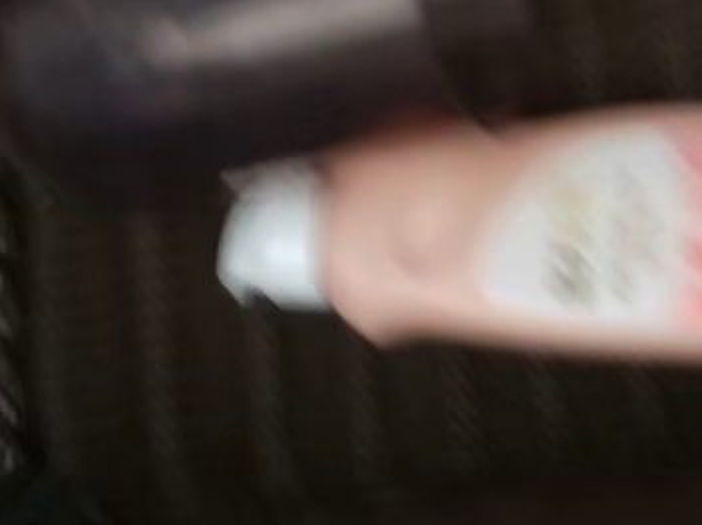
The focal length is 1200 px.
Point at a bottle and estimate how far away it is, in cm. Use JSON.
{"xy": [611, 233], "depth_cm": 23.7}
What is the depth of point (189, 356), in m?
0.285
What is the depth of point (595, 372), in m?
0.279
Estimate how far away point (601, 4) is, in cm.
27.8
